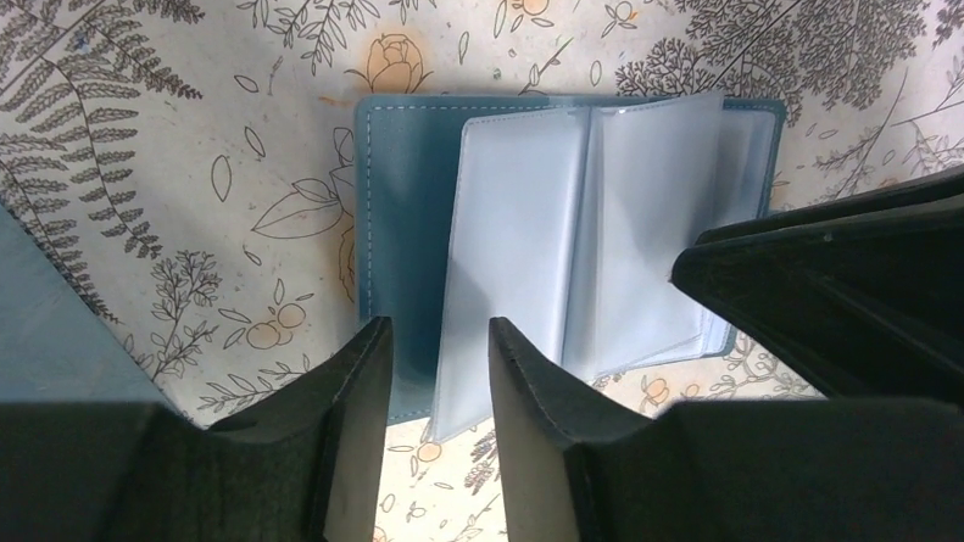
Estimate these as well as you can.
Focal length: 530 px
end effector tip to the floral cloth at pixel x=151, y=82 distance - 9.8 cm
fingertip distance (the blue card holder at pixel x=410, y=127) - 5.5 cm
